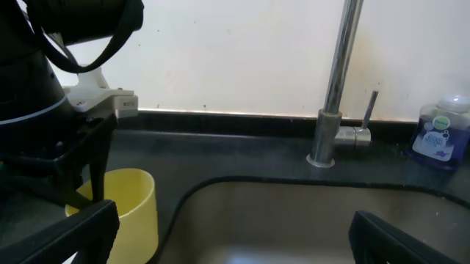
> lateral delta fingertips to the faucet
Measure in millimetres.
Best guess: 159 millimetres right.
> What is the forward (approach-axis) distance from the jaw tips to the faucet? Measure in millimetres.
Still 281 millimetres.
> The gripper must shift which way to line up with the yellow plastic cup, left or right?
Left, as far as I can tell.
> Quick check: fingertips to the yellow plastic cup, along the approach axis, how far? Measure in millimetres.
137 millimetres ahead.
